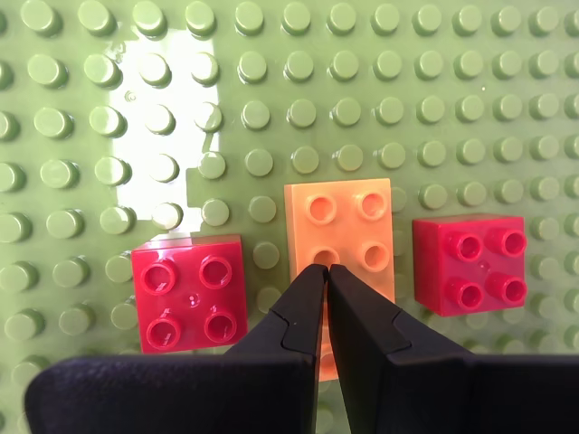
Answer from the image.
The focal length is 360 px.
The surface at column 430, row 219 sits 12.1 cm from the camera.
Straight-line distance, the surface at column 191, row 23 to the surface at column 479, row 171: 10.5 cm.
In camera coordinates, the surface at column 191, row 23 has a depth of 10.6 cm.
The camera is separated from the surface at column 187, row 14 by 10.7 cm.
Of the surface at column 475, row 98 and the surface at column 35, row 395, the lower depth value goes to the surface at column 35, row 395.
